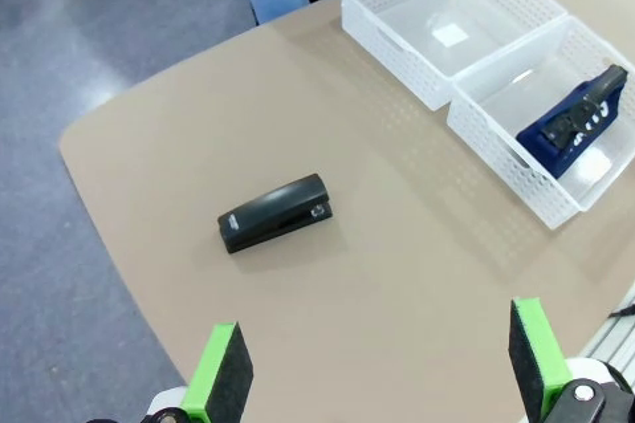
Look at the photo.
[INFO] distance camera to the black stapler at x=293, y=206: 47.8 cm
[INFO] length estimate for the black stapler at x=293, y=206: 11.5 cm
